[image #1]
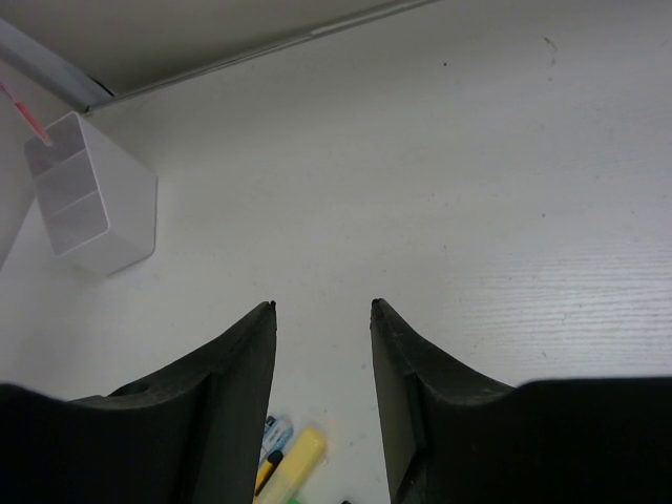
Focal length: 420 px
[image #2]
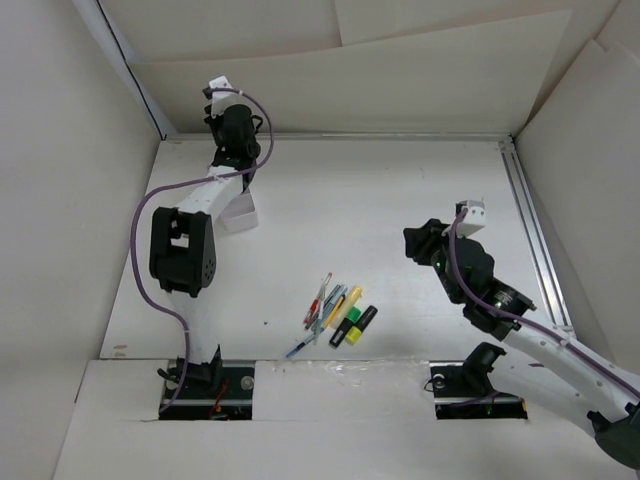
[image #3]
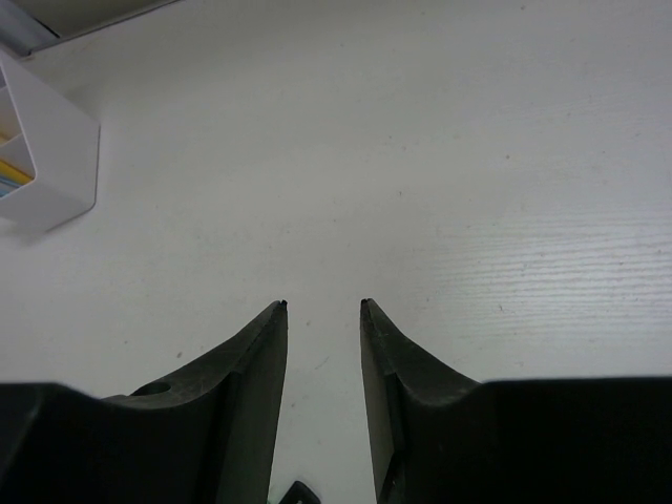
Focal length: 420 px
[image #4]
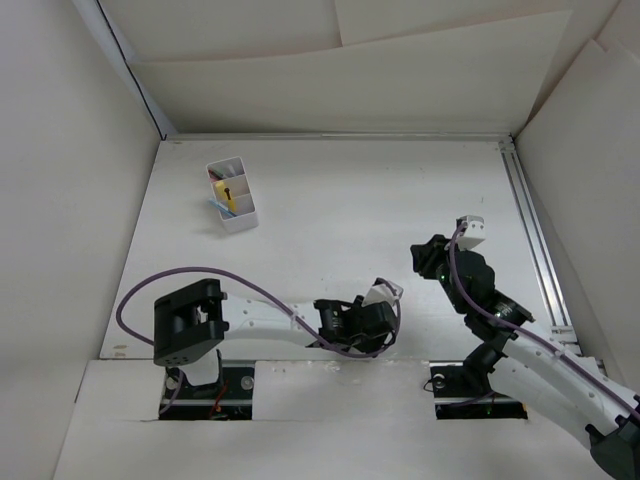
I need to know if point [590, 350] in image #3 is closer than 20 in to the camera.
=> yes
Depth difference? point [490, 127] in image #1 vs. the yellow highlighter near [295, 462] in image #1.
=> 2.9 in
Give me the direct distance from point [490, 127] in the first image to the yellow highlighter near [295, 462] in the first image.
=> 14.3 in
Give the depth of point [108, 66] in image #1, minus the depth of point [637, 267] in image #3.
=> 21.1 in
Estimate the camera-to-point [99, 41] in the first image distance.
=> 29.1 in
